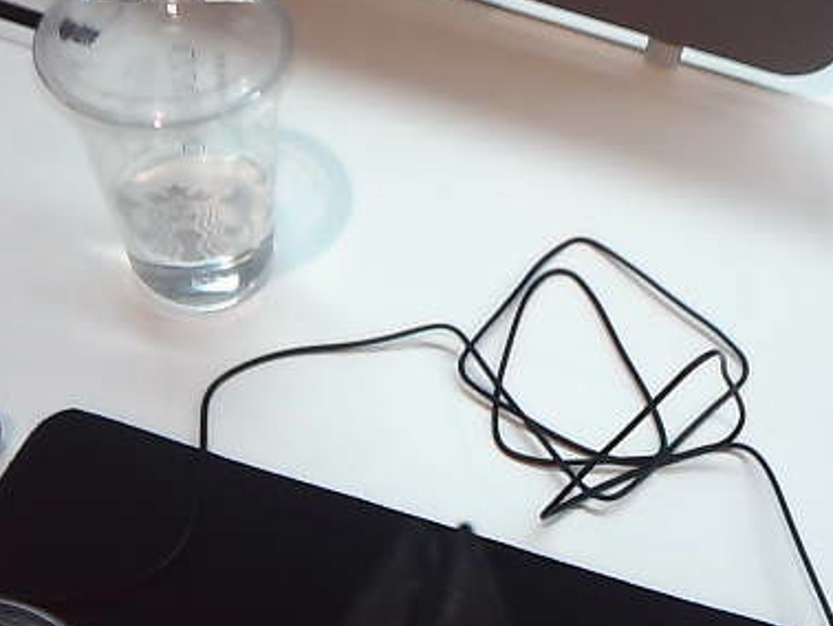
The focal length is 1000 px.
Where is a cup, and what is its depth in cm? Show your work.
Location: (164, 49)
Edge pixels: (95, 172), (276, 84)
Apparent size = √((276 - 95)² + (172 - 84)²) = 201 px
Real size ≈ 8.3 cm
Distance from the camera = focal length × real size / apparent size = 1000 × 8.3 / 201 = 41.3 cm
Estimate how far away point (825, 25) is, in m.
0.58
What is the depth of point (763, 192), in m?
0.59
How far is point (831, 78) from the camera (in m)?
0.67
